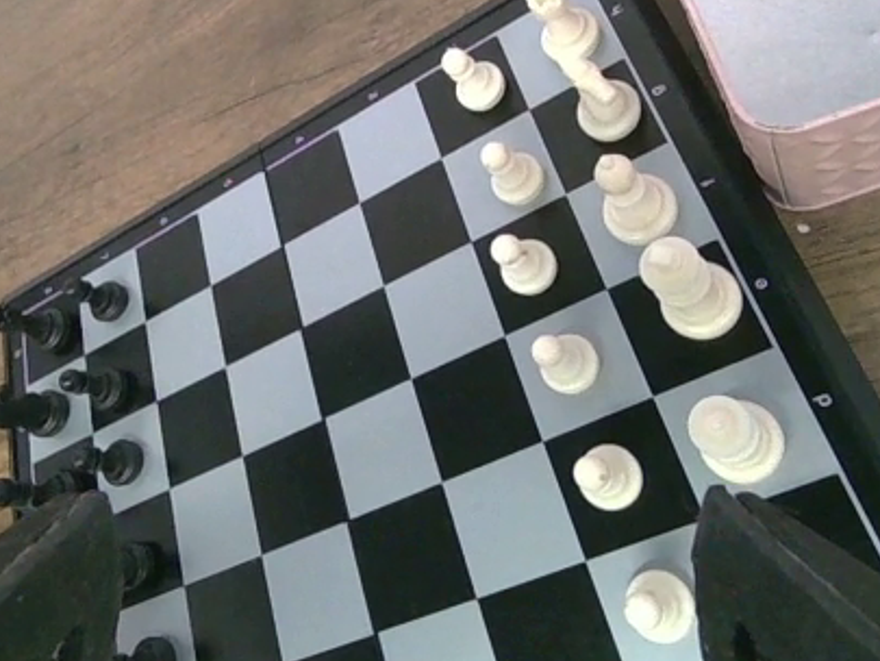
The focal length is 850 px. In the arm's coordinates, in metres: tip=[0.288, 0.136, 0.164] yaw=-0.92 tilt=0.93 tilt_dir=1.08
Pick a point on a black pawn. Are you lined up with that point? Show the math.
Black pawn: pixel (107, 296)
Going straight down, the gripper lands at: (673, 566)
Gap right in the image ≈ -0.195 m
Gap up in the image ≈ 0.093 m
Image right, in the arm's axes = (cos(yaw), sin(yaw)) = (cos(-0.92), sin(-0.92)) = (0.606, -0.796)
Image up, in the arm's axes = (-sin(yaw), cos(yaw)) = (0.796, 0.606)
Move = gap right × image right + gap up × image up = -0.195 × (0.606, -0.796) + 0.093 × (0.796, 0.606) = (-0.044, 0.212) m
Target = tip + move = (0.288, 0.136) + (-0.044, 0.212) = (0.244, 0.348) m
Length of the move = √((-0.044)² + 0.212²) = 0.217 m
Lined up (within 0.02 m)? 0.217 ≥ 0.02, so no
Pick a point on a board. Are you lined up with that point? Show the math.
Board: pixel (398, 583)
Going straight down, the gripper lands at: (673, 566)
Gap right in the image ≈ -0.076 m
Gap up in the image ≈ -0.005 m
Image right, in the arm's axes = (cos(yaw), sin(yaw)) = (cos(-0.92), sin(-0.92)) = (0.606, -0.796)
Image up, in the arm's axes = (-sin(yaw), cos(yaw)) = (0.796, 0.606)
Move = gap right × image right + gap up × image up = -0.076 × (0.606, -0.796) + (-0.005) × (0.796, 0.606) = (-0.050, 0.057) m
Target = tip + move = (0.288, 0.136) + (-0.050, 0.057) = (0.238, 0.193) m
Length of the move = √((-0.050)² + 0.057²) = 0.076 m
Lined up (within 0.02 m)? 0.076 ≥ 0.02, so no
